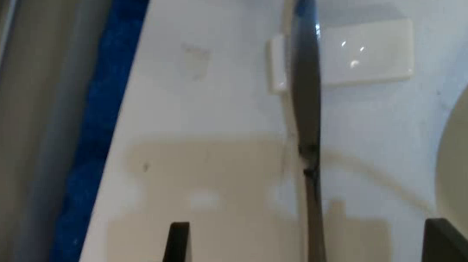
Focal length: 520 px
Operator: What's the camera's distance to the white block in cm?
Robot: ~27.8 centimeters.
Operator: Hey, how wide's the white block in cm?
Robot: ~3.1 centimeters.
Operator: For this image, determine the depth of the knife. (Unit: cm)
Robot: ~28.6 centimeters.
